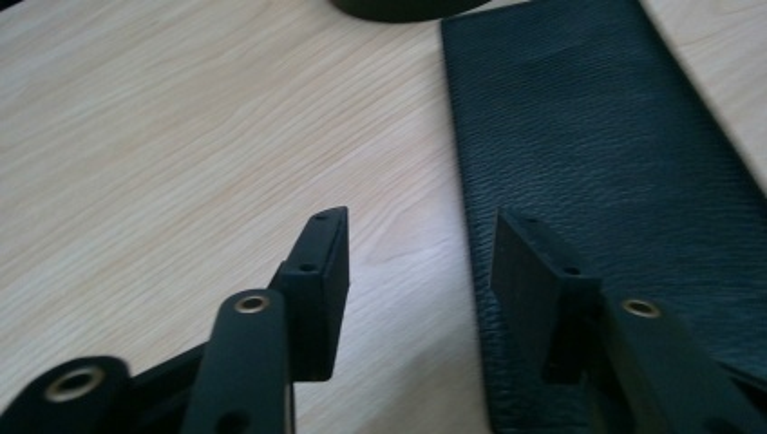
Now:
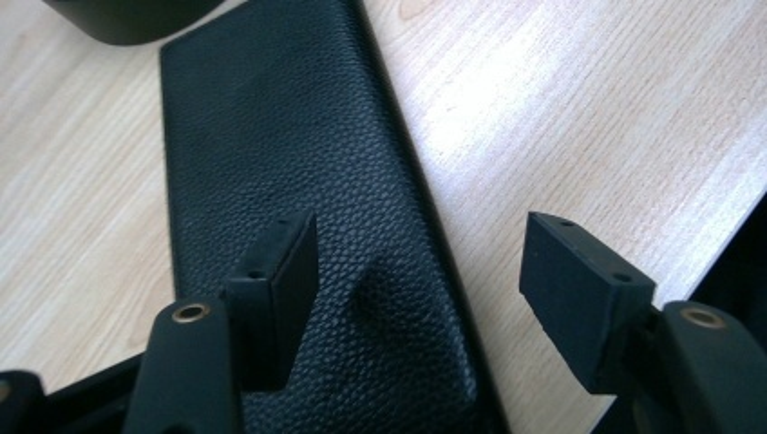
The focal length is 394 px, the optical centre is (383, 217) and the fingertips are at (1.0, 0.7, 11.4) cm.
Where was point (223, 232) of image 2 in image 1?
[525, 166]
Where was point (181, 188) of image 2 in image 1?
[471, 125]
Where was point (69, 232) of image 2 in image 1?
[305, 152]
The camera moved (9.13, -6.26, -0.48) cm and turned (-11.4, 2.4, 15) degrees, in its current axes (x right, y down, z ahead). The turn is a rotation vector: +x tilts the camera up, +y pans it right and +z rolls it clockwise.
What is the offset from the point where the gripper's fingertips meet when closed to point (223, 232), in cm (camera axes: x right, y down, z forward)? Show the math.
In image 1: (525, 166)
Lens distortion: small
Without the rotation = (525, 166) rotated by (11.4, -2.4, -15) degrees = (485, 50)
Parallax in x = 485 - 223 = 262 px
Pixels from centre = 485 - 383 = 102 px
Depth = (focal length * move right - pixels from centre * move ahead) / parallax = (394 * 9.13 - 102 * (-0.48)) / 262 = (3597.22 - (-48.96)) / 262 = 3646.18 / 262 = 13.9 cm
Right of the camera = (x - centre x) * depth / focal length = (223 - 383) * 13.9 / 394 = -5.6 cm
Down from the camera = (y - centre y) * depth / focal length = (232 - 217) * 13.9 / 394 = 0.5 cm
From the fingertips = (right, down, depth) - fingertips = (-5.6, 0.5, 13.9) - (1.0, 0.7, 11.4) = (-6.6, -0.2, 2.5) cm
Between the fingers? no
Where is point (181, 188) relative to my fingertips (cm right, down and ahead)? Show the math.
In image 1: (471, 125)
Lens distortion: small
Without the rotation = (471, 125) rotated by (11.4, -2.4, -15) degrees = (421, 19)
Parallax in x = 421 - 181 = 240 px
Pixels from centre = 421 - 383 = 38 px
Depth = (focal length * move right - pixels from centre * move ahead) / parallax = (394 * 9.13 - 38 * (-0.48)) / 240 = (3597.22 - (-18.24)) / 240 = 3615.46 / 240 = 15.1 cm
Right of the camera = (x - centre x) * depth / focal length = (181 - 383) * 15.1 / 394 = -7.7 cm
Down from the camera = (y - centre y) * depth / focal length = (188 - 217) * 15.1 / 394 = -1.1 cm
From the fingertips = (right, down, depth) - fingertips = (-7.7, -1.1, 15.1) - (1.0, 0.7, 11.4) = (-8.7, -1.8, 3.7) cm
Between the fingers? no
